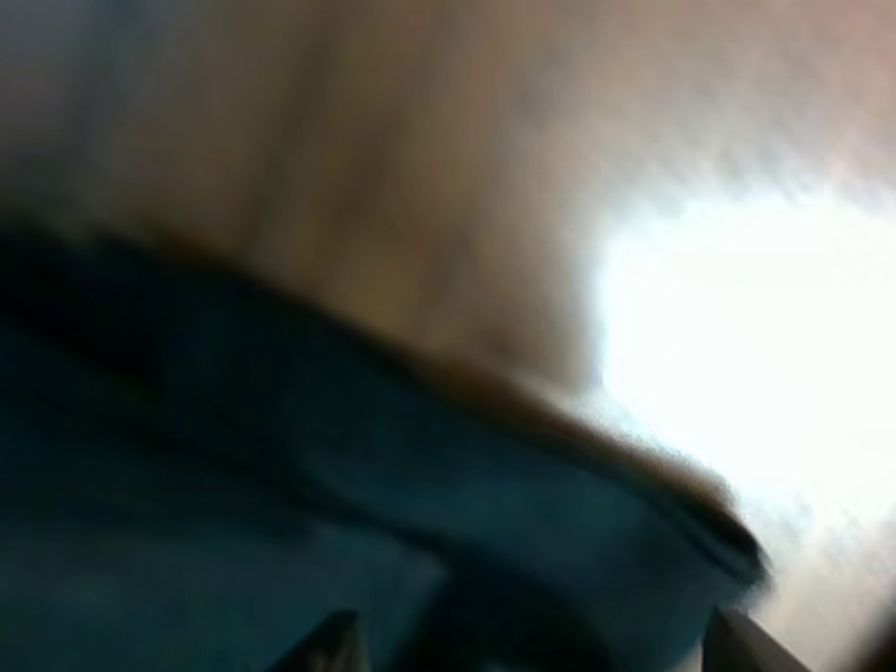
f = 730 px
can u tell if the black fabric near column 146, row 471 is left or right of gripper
left
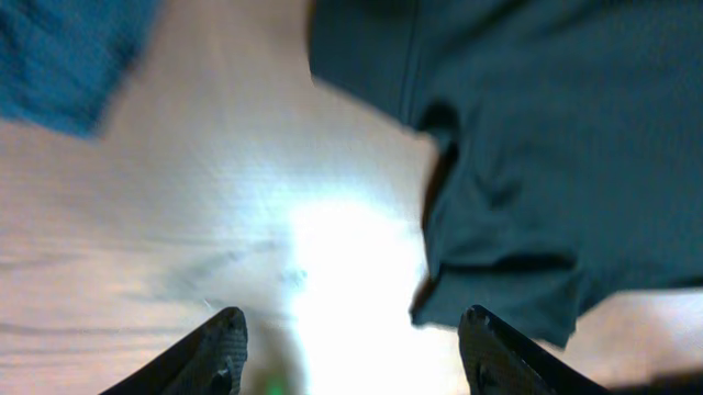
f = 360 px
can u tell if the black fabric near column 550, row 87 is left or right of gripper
right
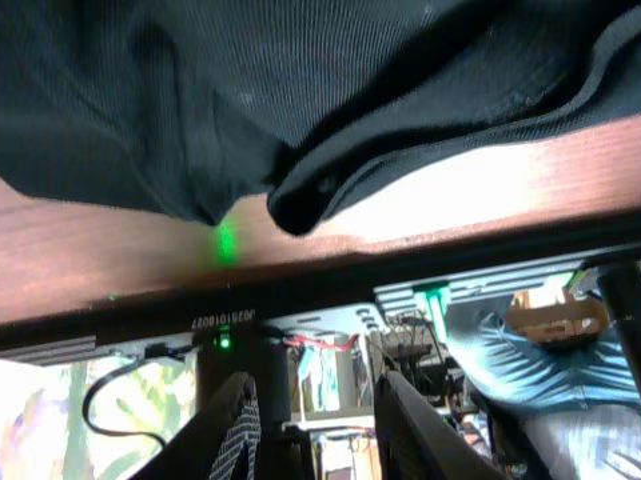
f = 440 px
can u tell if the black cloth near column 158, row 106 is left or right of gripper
left
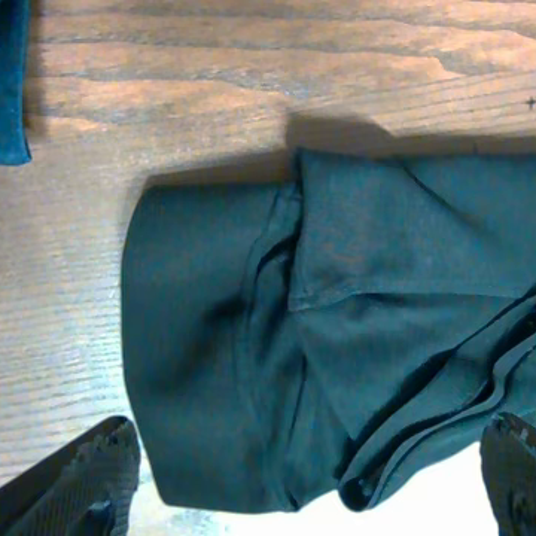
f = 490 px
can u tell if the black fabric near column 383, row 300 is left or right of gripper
right
